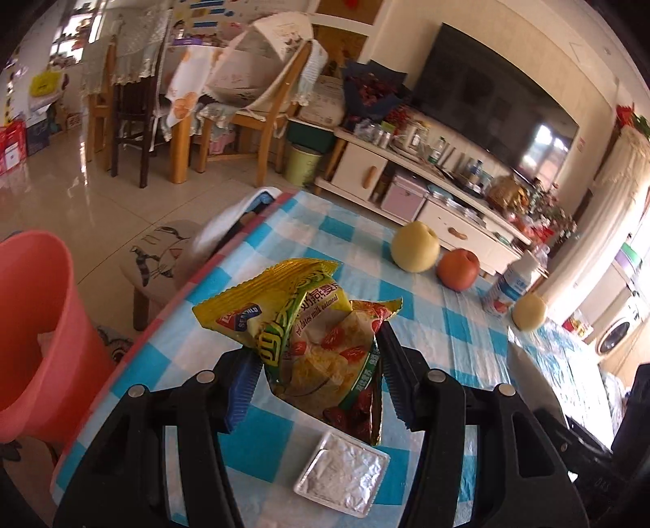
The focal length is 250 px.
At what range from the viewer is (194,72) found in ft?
2.565

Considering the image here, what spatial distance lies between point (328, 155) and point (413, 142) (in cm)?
52.5

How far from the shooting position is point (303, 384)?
0.287 ft

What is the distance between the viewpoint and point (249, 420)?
0.158 m

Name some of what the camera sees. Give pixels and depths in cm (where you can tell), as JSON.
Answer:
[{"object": "tabletop", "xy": [459, 325], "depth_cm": 32.7}, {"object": "pink bucket", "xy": [37, 309]}]

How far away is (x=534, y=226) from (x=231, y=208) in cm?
181.7

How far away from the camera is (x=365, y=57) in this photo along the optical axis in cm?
115.5

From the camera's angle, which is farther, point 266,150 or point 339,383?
point 266,150

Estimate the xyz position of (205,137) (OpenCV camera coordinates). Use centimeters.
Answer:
(-66.9, -74.1, 119.0)

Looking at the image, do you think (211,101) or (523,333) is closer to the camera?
(523,333)

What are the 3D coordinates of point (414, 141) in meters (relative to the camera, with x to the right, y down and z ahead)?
(0.534, -0.713, 1.233)

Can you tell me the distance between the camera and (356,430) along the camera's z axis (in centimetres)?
8.0

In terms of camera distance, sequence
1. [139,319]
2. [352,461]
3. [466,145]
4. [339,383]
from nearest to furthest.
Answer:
[339,383] → [352,461] → [139,319] → [466,145]

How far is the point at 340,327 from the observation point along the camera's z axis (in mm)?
97

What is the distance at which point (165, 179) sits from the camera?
117.2cm

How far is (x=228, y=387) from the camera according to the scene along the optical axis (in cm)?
7.0

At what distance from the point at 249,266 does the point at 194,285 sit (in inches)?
2.78

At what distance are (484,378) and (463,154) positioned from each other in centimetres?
159.9
